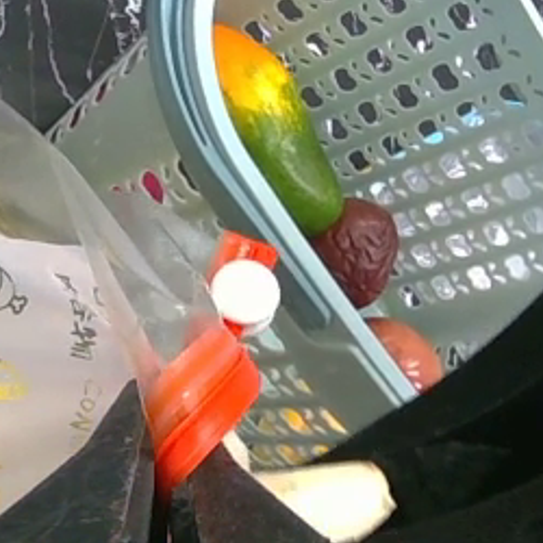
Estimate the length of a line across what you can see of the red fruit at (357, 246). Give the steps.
Actual size: about 4.0 cm
Endpoints: (332, 225), (390, 274)
Size in pixels = sqrt((390 - 332)^2 + (274 - 225)^2) = 76 px
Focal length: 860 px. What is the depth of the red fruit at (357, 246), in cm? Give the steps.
Depth = focal length * actual size / size in pixels = 860 * 4.0 / 76 = 45.3 cm
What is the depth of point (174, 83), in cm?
23.4
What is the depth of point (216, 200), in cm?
24.7
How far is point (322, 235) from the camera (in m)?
0.445
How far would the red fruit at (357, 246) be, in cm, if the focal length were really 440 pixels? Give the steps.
Depth = focal length * actual size / size in pixels = 440 * 4.0 / 76 = 23.2 cm
